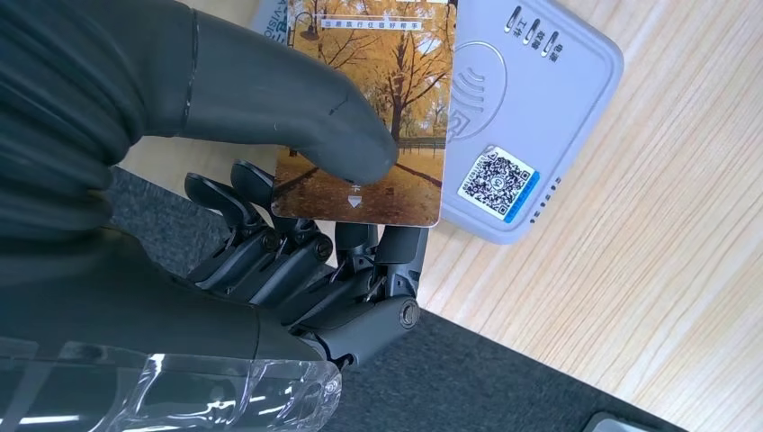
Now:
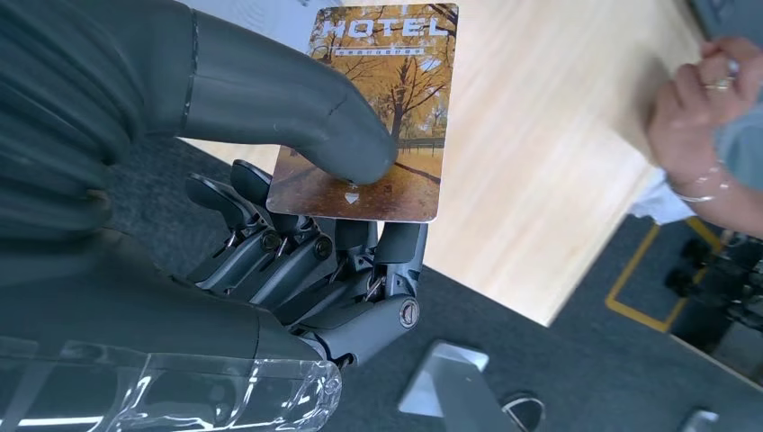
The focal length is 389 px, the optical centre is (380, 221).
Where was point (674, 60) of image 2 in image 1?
out of view
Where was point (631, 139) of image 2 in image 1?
out of view
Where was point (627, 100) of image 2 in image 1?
out of view
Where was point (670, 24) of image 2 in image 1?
out of view
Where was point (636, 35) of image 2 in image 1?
out of view
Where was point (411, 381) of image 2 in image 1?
out of view
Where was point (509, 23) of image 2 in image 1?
out of view
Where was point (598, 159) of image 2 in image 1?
out of view
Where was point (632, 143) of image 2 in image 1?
out of view
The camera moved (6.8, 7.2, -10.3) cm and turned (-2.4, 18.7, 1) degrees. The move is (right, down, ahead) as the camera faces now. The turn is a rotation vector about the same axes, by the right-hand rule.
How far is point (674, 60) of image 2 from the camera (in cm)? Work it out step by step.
Same point in image 1: out of view, so can't triangulate
Depth ≈ 41.8 cm
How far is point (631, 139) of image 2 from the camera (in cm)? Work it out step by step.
Same point in image 1: out of view, so can't triangulate
Depth ≈ 43.2 cm
